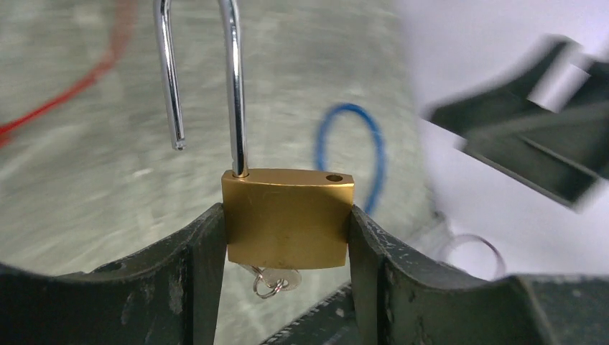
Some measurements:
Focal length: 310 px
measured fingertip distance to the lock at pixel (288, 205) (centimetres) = 2.0
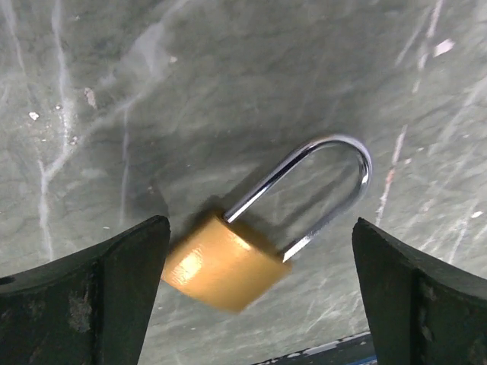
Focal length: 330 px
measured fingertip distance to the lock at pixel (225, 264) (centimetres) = 3.0
